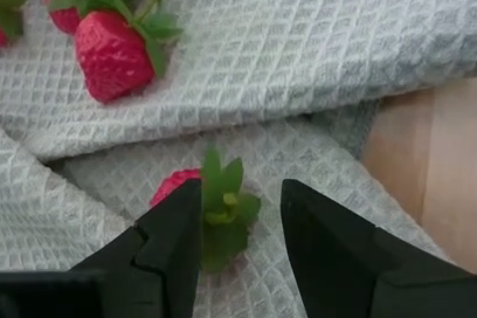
[request] How about the red berry located at column 109, row 43, does it exceed 1.1 centimeters across? (yes/no)
[reply] Yes
[request] The red berry located at column 109, row 43 — depth? In centimeters, please.
[reply] Around 12.9 centimeters
